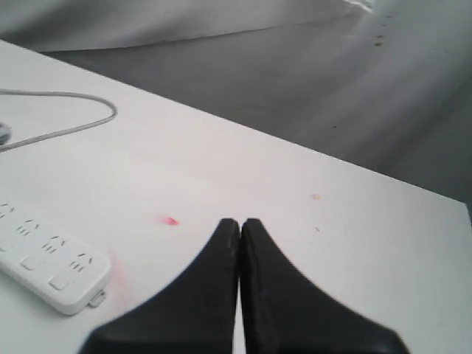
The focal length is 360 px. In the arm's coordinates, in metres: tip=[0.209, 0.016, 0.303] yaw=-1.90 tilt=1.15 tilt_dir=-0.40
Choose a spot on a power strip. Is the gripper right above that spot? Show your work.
Power strip: at (44, 261)
Spot straight below the gripper: below the image
Error right in the image ~ -0.164 m
Error up in the image ~ 0.154 m
Image right, in the arm's axes = (cos(yaw), sin(yaw)) = (cos(-1.90), sin(-1.90)) = (-0.323, -0.946)
Image up, in the arm's axes = (-sin(yaw), cos(yaw)) = (0.946, -0.323)
Move = error right * image right + error up * image up = -0.164 * (-0.323, -0.946) + 0.154 * (0.946, -0.323) = (0.199, 0.105) m
New position = tip + move = (0.209, 0.016) + (0.199, 0.105) = (0.408, 0.121) m
Length of the move = sqrt(0.199**2 + 0.105**2) = 0.225 m
Lined up (within 0.02 m)? 0.225 >= 0.02, so no
